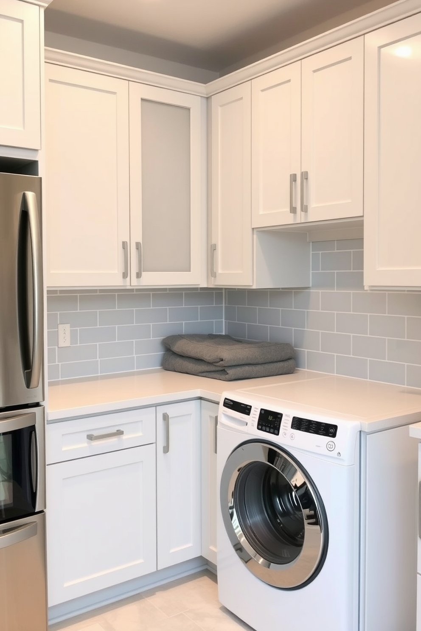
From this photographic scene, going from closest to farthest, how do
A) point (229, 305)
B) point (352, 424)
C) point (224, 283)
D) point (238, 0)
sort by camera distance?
1. point (352, 424)
2. point (238, 0)
3. point (224, 283)
4. point (229, 305)

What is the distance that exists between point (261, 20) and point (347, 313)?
143cm

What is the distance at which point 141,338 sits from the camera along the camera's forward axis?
3.13m

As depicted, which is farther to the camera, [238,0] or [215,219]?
[215,219]

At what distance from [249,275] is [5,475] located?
1.41 metres

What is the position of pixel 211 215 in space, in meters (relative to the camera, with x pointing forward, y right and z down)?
(3.01, 0.00, -0.52)

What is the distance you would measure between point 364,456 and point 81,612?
1.39 metres

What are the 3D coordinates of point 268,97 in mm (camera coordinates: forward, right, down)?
(2629, 264, -987)

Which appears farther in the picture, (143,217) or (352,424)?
(143,217)

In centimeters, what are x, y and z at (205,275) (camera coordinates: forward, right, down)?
(304, -3, -21)

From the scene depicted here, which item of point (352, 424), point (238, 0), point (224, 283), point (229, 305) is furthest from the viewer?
point (229, 305)

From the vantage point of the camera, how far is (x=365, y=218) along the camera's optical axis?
2205mm

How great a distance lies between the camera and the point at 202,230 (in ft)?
9.93

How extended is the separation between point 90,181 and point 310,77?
3.43ft

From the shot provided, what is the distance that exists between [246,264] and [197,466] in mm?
976

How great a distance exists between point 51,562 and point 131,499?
39cm

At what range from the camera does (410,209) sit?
205 cm

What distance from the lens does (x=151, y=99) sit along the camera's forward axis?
9.11 feet

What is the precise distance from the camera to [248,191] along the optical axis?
2771 mm

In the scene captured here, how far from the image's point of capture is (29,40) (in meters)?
2.06

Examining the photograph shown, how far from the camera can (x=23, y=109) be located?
207 centimetres

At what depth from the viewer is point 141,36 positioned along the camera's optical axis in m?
2.85

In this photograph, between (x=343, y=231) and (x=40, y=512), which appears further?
(x=343, y=231)
